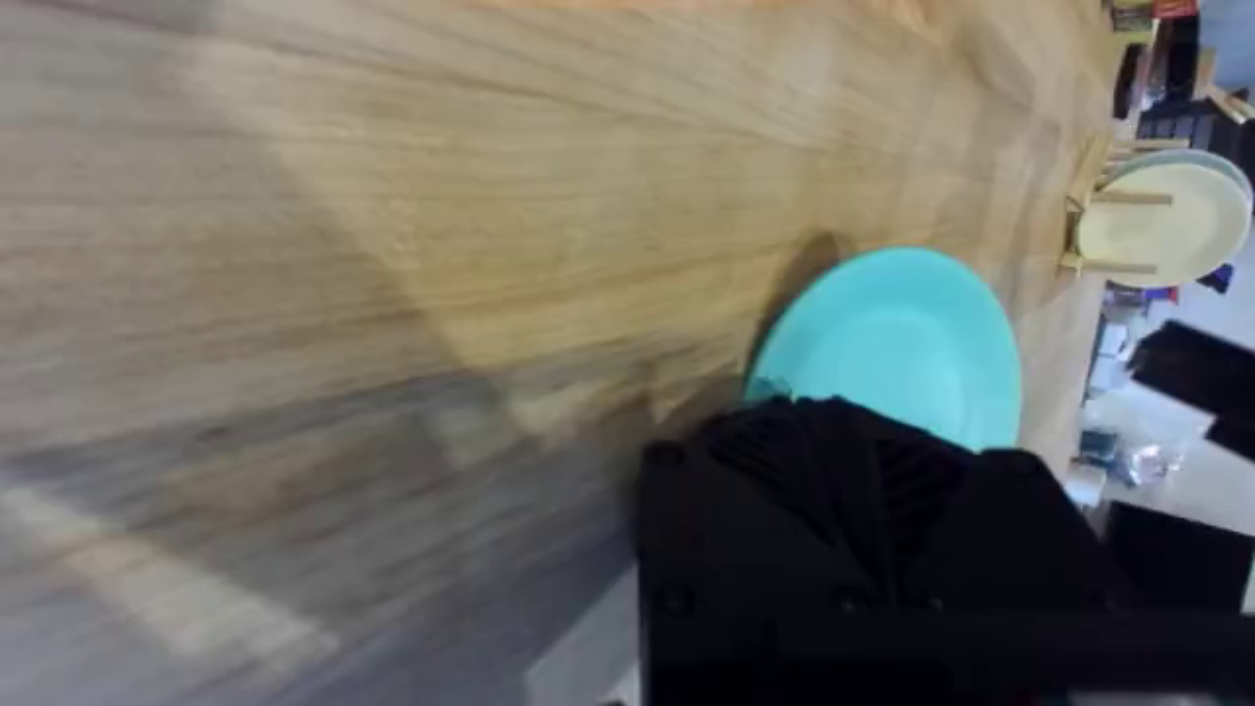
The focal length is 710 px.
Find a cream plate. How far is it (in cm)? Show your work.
Position in the image: (1157, 212)
Edge pixels: (1163, 165), (1163, 285)
Size in the image = 285 - 165 = 120 px
Real size ≈ 10.7 cm
Distance from the camera = focal length · real size / size in the image = 710 · 10.7 / 120 = 63.3 cm
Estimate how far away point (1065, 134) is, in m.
0.54
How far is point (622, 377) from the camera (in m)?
0.15
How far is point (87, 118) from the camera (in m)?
0.07
